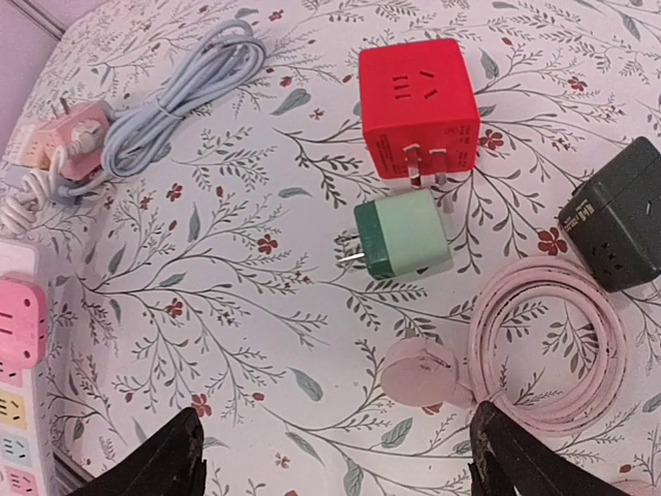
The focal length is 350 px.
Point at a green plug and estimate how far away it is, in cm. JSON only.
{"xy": [402, 237], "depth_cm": 18.0}
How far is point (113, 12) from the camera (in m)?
0.452
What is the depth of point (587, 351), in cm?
15.9
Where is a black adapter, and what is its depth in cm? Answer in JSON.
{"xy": [620, 212], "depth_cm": 12.2}
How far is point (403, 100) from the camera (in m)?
0.163
